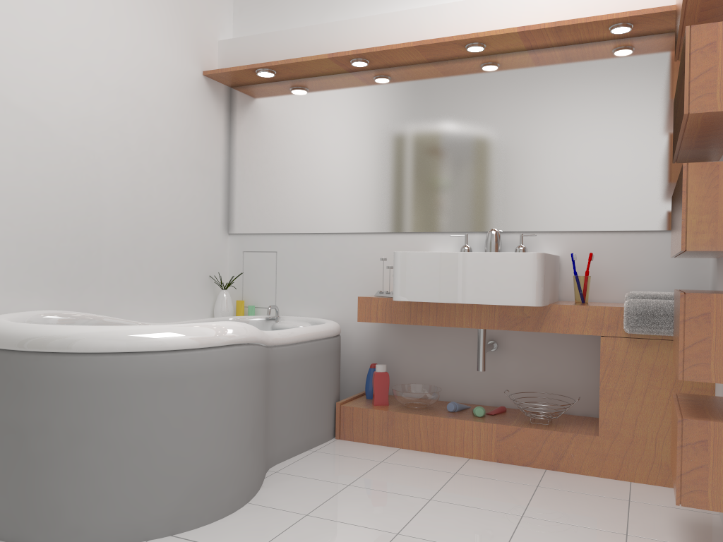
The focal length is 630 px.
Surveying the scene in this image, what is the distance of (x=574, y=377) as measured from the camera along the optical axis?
9.75 feet

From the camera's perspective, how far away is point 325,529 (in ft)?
6.63

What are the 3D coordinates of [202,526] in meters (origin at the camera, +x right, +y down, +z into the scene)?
(-0.52, 0.83, 2.03)

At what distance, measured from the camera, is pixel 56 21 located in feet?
8.76

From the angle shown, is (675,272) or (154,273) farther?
(154,273)

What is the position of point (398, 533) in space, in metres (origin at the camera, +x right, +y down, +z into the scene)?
(0.12, 0.84, 2.01)

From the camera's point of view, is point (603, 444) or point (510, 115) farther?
point (510, 115)

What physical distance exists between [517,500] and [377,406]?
921mm

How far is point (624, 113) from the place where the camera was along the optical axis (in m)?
2.88

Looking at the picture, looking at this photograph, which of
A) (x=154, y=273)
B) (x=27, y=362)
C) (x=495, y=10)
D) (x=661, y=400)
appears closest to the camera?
(x=27, y=362)

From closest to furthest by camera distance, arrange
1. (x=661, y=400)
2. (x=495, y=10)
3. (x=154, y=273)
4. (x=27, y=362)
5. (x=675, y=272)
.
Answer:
(x=27, y=362)
(x=661, y=400)
(x=675, y=272)
(x=495, y=10)
(x=154, y=273)

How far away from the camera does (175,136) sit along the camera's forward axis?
11.0 feet

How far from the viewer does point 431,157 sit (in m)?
3.26

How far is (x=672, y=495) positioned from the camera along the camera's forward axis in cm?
239

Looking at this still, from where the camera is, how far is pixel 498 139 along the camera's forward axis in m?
3.12

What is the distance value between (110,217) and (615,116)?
7.89ft

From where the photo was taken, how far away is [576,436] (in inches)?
103

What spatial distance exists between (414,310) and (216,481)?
1234 mm

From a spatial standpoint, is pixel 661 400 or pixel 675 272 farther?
pixel 675 272

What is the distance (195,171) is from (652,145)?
2.35 m

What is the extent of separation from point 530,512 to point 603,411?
2.03 ft

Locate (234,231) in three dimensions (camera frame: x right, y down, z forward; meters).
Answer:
(-0.77, -0.24, 3.78)

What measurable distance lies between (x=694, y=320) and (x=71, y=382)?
1.79 metres
